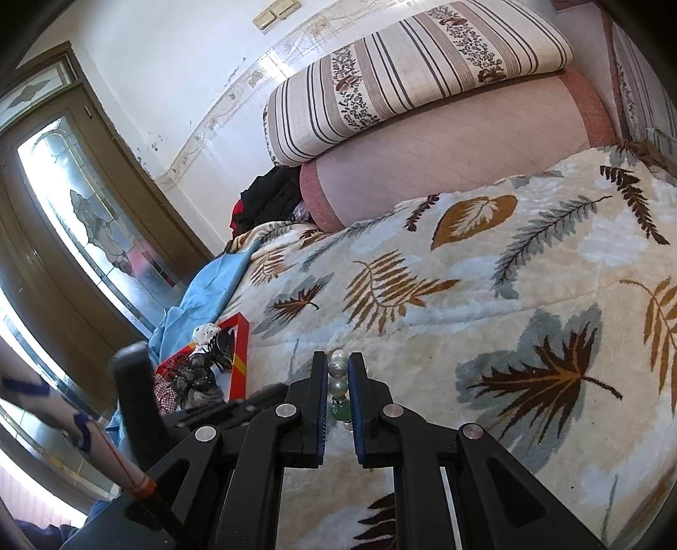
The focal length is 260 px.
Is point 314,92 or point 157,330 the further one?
point 157,330

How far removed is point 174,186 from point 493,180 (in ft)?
4.788

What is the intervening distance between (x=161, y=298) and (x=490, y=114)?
4.687ft

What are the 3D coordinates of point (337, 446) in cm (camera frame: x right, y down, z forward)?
(0.3, 14.1, 20.7)

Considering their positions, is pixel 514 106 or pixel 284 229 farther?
pixel 284 229

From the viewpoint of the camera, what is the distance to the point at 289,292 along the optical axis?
1.587 ft

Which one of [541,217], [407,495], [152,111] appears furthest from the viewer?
[152,111]

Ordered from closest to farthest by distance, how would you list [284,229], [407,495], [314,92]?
[407,495] < [314,92] < [284,229]

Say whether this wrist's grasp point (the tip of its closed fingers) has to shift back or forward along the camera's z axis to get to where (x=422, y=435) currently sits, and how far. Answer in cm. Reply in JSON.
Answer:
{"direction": "back", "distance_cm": 6.5}

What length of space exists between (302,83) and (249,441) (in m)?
0.715

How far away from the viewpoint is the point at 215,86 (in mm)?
705

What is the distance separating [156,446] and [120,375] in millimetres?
52

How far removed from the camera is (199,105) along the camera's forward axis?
30.85 inches

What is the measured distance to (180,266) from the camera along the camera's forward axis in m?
1.191

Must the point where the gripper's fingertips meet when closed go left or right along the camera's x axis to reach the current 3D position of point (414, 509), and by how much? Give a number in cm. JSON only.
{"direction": "right", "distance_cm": 1.7}

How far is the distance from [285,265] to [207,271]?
15.20 inches

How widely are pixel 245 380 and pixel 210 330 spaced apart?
14.2 centimetres

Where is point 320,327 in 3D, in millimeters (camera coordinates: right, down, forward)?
(-19, 48, 346)

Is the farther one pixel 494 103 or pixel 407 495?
pixel 494 103

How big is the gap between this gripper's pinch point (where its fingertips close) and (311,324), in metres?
0.231

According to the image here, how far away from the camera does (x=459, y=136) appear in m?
0.390

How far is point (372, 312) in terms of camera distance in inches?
12.59

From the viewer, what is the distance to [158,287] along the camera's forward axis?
1.087 m

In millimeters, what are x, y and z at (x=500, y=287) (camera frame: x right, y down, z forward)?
(172, -5, 231)

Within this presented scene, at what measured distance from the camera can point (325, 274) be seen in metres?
0.456

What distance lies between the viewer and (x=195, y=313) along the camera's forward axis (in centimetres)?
67.0

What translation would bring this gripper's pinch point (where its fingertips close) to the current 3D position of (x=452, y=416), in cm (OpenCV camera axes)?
(9.3, 6.2, 4.4)
